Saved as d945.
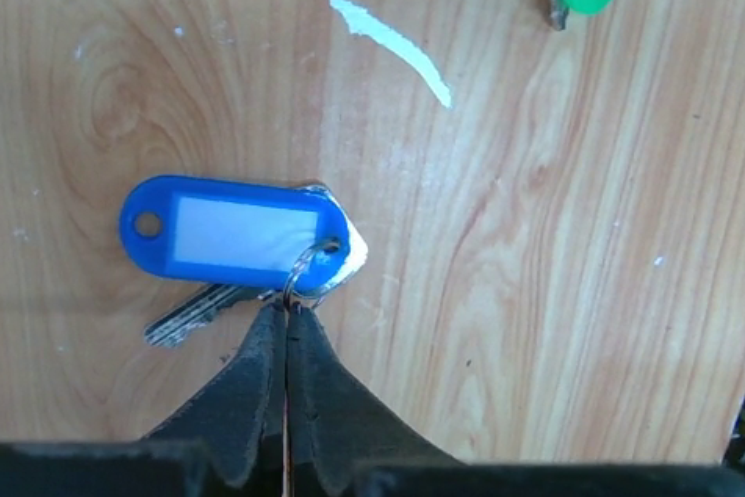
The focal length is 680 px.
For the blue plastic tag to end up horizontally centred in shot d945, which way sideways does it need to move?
right
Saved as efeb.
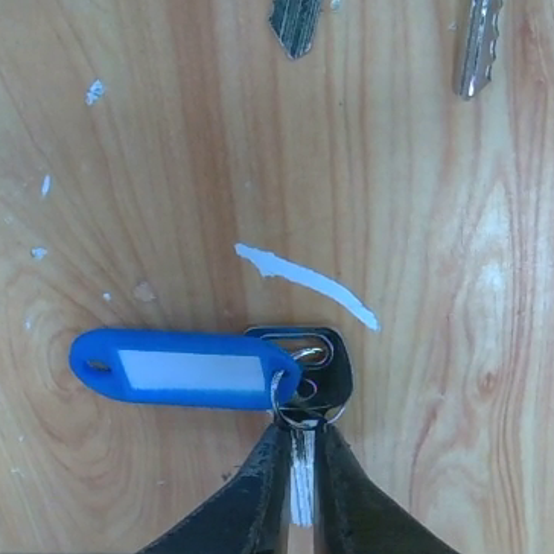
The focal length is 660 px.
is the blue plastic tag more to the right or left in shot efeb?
left
